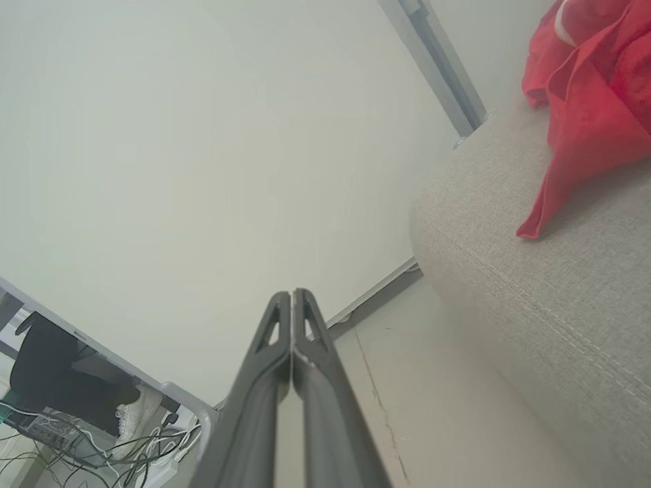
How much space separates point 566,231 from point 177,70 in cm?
64.5

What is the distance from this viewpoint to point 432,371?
2.170ft

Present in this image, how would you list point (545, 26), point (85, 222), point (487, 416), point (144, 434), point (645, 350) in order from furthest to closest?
point (144, 434) → point (85, 222) → point (487, 416) → point (545, 26) → point (645, 350)

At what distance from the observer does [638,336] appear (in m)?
0.193

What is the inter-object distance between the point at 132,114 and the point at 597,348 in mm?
738

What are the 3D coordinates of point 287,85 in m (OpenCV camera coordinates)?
(-0.075, -0.303, 0.657)

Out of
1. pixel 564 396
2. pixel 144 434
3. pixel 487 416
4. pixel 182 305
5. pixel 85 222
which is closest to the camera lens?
pixel 564 396

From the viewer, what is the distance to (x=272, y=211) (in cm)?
74.1

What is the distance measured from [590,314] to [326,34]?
624 millimetres

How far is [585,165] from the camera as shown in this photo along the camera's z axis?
0.241 metres

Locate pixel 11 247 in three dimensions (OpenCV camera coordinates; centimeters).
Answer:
(-69.2, 0.3, 65.2)

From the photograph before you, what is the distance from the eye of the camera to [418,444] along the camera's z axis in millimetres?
569

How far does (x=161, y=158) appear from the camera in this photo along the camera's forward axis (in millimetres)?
653

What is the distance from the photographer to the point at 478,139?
1.473 ft

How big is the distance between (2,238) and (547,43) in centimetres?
98.4

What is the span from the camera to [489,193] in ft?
1.165

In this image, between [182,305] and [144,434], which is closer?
[182,305]

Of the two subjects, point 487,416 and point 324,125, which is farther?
point 324,125

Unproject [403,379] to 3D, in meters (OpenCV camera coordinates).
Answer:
(0.160, 0.280, 0.688)

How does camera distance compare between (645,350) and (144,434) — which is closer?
(645,350)

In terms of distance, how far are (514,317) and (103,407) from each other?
1.608 meters

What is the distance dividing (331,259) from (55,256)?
2.073 feet

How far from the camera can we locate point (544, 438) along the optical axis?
0.467 metres
